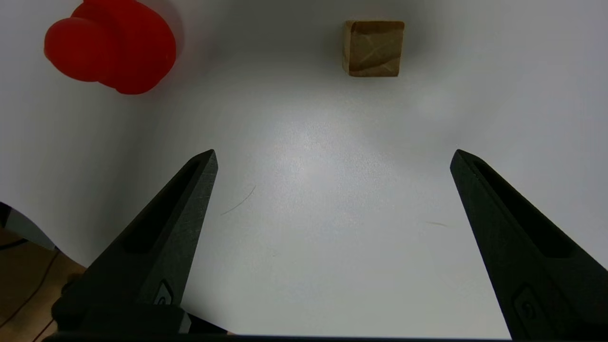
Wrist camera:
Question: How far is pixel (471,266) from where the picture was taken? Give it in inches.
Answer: 10.0 inches.

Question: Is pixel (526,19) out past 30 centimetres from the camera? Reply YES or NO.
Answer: NO.

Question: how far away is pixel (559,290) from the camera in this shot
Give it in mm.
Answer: 69 millimetres.

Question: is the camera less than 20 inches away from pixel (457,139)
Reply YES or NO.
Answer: YES.

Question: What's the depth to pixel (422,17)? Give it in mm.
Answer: 168 millimetres.

